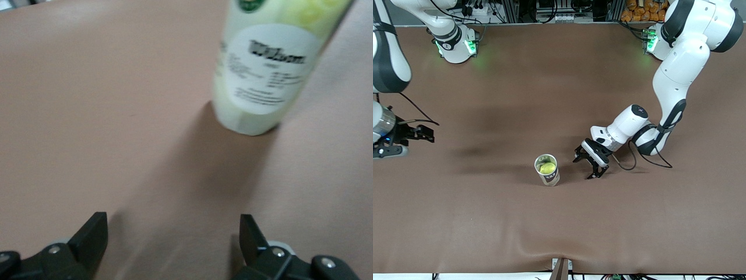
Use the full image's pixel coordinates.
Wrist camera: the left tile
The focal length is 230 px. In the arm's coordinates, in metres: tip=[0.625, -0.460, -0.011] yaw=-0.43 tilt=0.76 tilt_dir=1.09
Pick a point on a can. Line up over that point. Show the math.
Can: at (269, 70)
Going straight down, the gripper lands at: (173, 227)
Gap right in the picture ~ 0.060 m
Gap up in the picture ~ 0.071 m
Picture right, in the arm's axes = (cos(yaw), sin(yaw)) = (cos(-0.43), sin(-0.43)) = (0.909, -0.417)
Picture up, in the arm's axes = (-sin(yaw), cos(yaw)) = (0.417, 0.909)
Move = gap right * picture right + gap up * picture up = 0.060 * (0.909, -0.417) + 0.071 * (0.417, 0.909) = (0.084, 0.040) m
Goal = tip + move = (0.625, -0.460) + (0.084, 0.040) = (0.709, -0.420) m
Distance to move = sqrt(0.084**2 + 0.040**2) = 0.093 m
Lined up already (within 0.02 m)? 0.093 >= 0.02, so no
